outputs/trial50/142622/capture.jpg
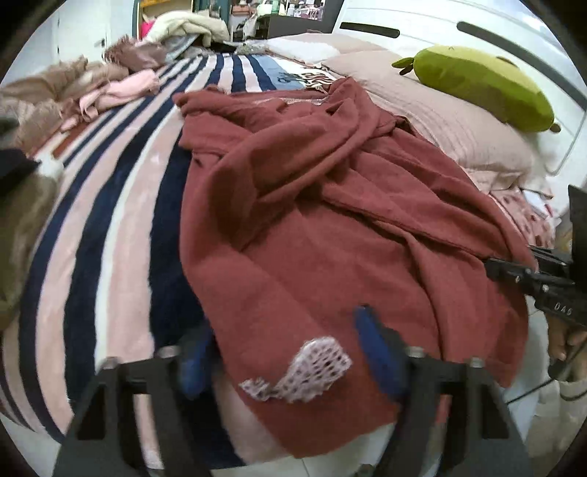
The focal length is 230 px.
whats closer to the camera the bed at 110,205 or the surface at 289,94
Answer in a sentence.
It looks like the bed at 110,205 is nearer.
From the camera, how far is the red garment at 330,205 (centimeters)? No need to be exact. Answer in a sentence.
I'd estimate 15 cm.
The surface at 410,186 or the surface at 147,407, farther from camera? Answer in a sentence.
The surface at 410,186 is deeper.
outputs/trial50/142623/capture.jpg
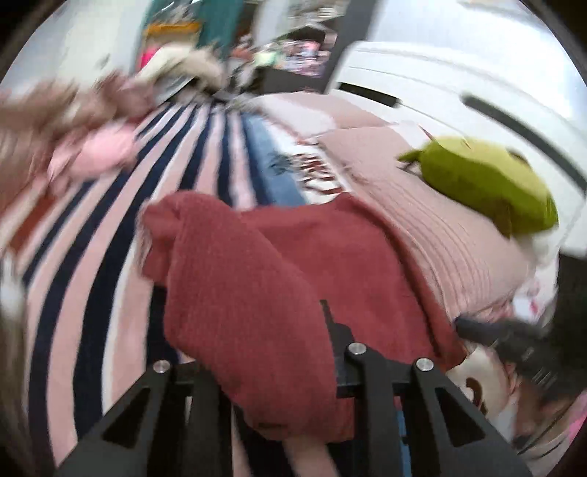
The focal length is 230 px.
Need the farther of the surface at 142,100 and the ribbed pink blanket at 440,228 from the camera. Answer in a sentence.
It would be the surface at 142,100.
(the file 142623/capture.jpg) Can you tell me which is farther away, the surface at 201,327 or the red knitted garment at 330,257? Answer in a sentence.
The red knitted garment at 330,257 is further away.
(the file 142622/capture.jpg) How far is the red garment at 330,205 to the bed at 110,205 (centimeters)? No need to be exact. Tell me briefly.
Just about 18 cm.
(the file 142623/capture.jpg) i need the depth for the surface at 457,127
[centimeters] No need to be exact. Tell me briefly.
About 52 cm from the camera.
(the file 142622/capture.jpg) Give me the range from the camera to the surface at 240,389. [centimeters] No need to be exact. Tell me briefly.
About 9 cm from the camera.
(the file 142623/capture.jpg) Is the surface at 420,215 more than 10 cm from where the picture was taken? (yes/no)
Yes.
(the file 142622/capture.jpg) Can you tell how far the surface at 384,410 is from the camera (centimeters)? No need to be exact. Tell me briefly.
8 cm from the camera.
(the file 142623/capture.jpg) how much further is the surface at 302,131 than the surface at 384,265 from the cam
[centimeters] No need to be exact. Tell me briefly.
44 cm, approximately.
